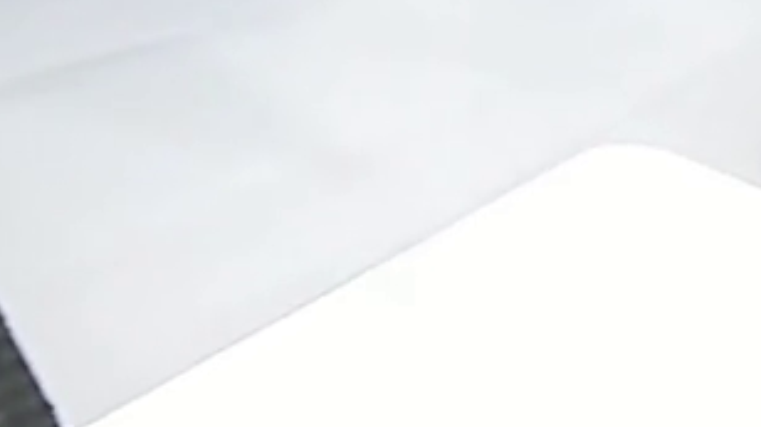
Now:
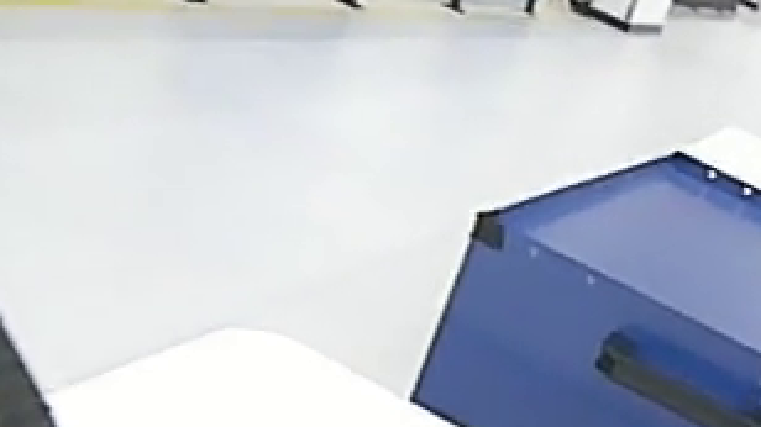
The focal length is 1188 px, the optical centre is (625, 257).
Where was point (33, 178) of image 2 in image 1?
[409, 21]
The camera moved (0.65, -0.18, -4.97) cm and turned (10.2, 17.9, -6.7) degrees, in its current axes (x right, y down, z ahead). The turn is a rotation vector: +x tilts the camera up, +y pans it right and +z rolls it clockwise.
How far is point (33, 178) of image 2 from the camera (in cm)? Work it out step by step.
Match in image 1: (409, 21)
Lens distortion: too large to triangulate
Depth: about 255.0 cm
